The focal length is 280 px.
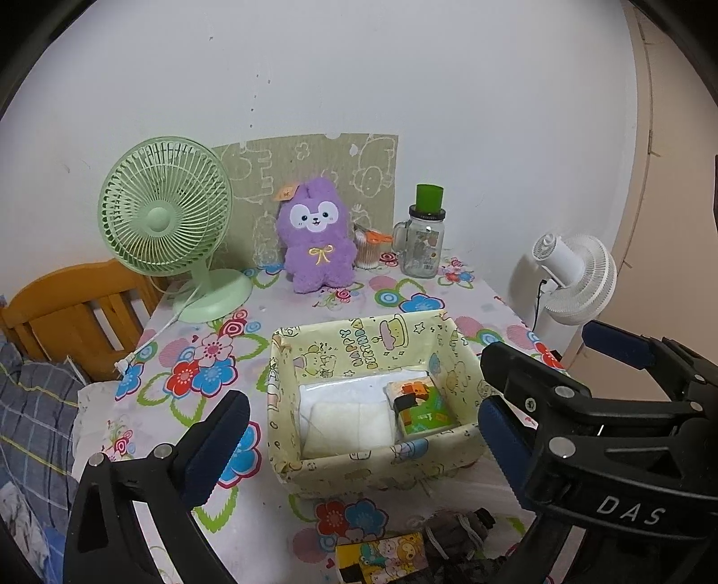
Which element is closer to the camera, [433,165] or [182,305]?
[182,305]

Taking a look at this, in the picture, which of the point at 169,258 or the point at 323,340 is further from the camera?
the point at 169,258

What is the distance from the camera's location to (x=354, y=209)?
58.1cm

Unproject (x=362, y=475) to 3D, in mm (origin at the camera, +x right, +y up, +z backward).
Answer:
(0, -121, -184)

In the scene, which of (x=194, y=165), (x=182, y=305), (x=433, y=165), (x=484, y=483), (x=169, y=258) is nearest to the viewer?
(x=484, y=483)

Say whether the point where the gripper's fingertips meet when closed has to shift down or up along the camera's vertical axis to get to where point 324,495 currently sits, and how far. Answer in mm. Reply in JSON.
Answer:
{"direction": "down", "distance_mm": 128}

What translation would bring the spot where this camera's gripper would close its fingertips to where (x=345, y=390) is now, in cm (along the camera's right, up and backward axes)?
(-2.0, -5.6, -19.3)

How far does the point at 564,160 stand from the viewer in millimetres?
589

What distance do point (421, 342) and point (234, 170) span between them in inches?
19.03

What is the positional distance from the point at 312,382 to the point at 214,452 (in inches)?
9.92

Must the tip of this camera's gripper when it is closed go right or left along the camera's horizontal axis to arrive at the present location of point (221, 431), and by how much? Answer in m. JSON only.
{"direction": "left", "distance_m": 0.050}

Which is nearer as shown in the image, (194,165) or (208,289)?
(194,165)

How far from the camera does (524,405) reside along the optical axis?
0.079m

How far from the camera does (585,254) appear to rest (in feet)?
1.966

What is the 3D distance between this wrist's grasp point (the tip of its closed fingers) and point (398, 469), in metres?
0.113

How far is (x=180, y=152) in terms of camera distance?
0.253m

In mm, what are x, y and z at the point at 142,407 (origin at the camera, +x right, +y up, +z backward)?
(-313, -133, -283)

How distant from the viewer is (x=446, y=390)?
30.0cm

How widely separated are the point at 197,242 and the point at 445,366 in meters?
0.371

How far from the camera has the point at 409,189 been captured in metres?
0.579

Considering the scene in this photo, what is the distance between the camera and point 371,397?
31.6 cm

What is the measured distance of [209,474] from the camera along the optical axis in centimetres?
7.0

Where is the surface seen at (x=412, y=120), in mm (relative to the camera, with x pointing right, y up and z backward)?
(108, 416, -480)

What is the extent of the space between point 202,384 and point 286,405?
0.182m

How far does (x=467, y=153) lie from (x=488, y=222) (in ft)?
0.671

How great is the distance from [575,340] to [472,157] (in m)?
1.129

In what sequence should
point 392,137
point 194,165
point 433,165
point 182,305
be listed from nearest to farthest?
point 194,165 < point 182,305 < point 392,137 < point 433,165
